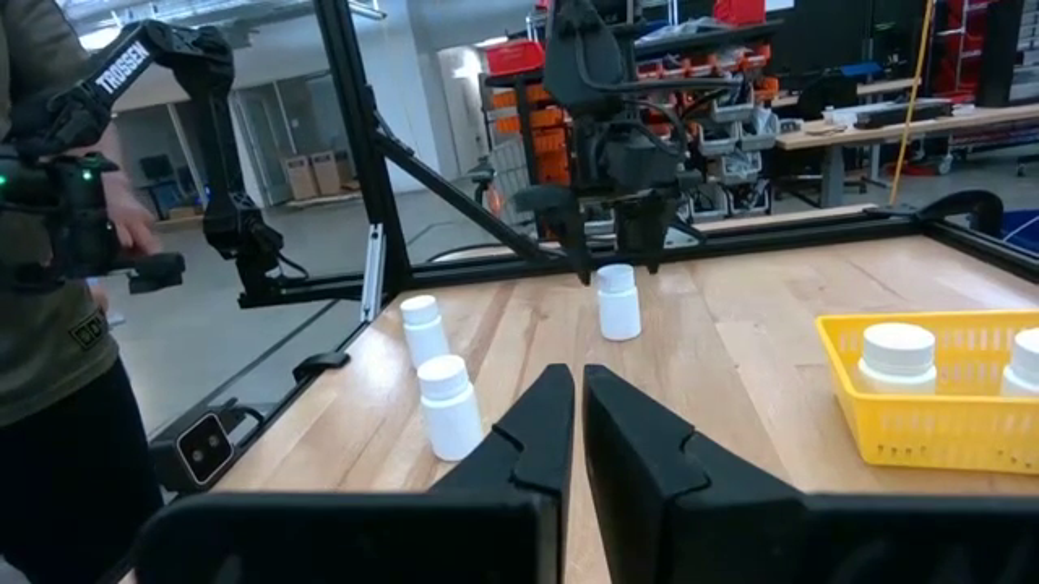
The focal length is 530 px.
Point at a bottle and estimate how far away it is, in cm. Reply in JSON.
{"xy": [452, 424], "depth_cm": 38.2}
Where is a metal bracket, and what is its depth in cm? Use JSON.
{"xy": [377, 237], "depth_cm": 76.4}
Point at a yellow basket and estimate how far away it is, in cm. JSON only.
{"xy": [965, 429], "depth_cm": 29.4}
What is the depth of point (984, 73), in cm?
214.2
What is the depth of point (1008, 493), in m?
0.286
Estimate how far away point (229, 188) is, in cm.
74.6
